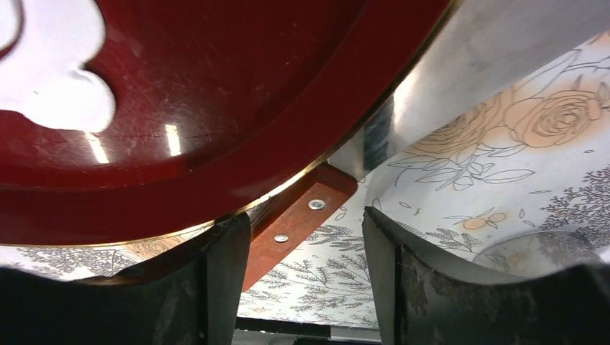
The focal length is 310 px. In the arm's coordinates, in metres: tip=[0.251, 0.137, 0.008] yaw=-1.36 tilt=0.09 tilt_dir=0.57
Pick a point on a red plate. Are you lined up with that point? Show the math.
Red plate: pixel (247, 80)
Spot straight below the gripper: (306, 214)
Offset right in the picture ≈ -0.018 m
Offset up in the picture ≈ 0.070 m
Picture right, in the arm's axes = (cos(yaw), sin(yaw)) = (cos(-1.36), sin(-1.36)) = (0.209, -0.978)
Picture up, in the arm's axes = (-sin(yaw), cos(yaw)) = (0.978, 0.209)
Move = offset right × picture right + offset up × picture up = -0.018 × (0.209, -0.978) + 0.070 × (0.978, 0.209) = (0.065, 0.032) m
Target = tip + move = (0.251, 0.137) + (0.065, 0.032) = (0.316, 0.169) m
Length of the move = √(0.065² + 0.032²) = 0.072 m
Lined up (within 0.02 m)? 0.072 ≥ 0.02, so no
